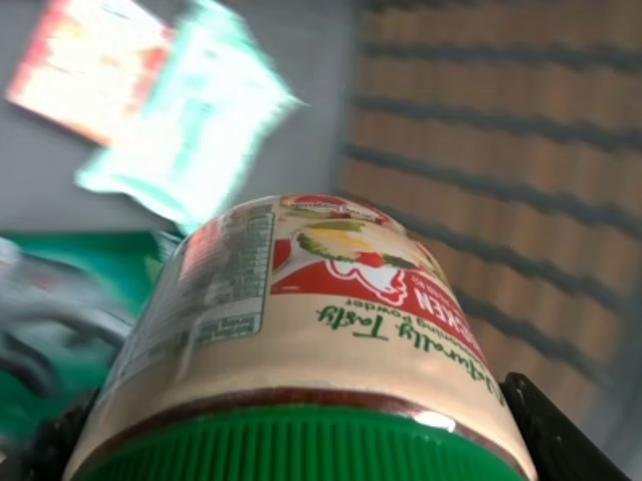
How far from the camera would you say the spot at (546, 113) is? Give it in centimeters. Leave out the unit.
26

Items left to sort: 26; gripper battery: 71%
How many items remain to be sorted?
26 items

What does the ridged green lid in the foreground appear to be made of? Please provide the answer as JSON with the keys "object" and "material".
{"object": "green lid", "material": "plastic"}

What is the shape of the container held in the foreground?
The container is cylindrical.

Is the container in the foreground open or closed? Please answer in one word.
Closed

